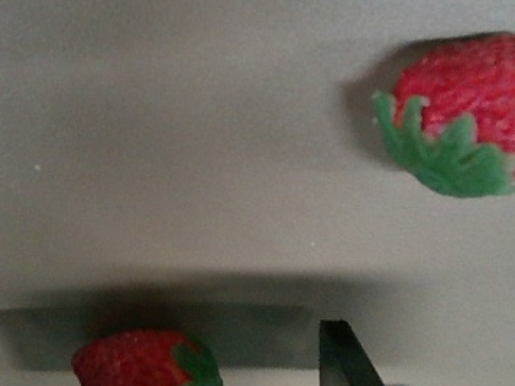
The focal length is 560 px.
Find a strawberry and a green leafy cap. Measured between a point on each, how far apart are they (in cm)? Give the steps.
Strawberry: at (467, 120), depth ≈ 9.9 cm
Green leafy cap: at (454, 165), depth ≈ 10.2 cm
Difference across the image ≈ 0.8 cm
Depth difference = 10.2 − 9.9 = 0.3 cm
Total distance = √(difference across the image² + depth difference²) = √(0.8² + 0.3²) = 0.9 cm
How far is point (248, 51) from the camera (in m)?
0.12
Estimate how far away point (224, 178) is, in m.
0.13
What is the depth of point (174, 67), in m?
0.12
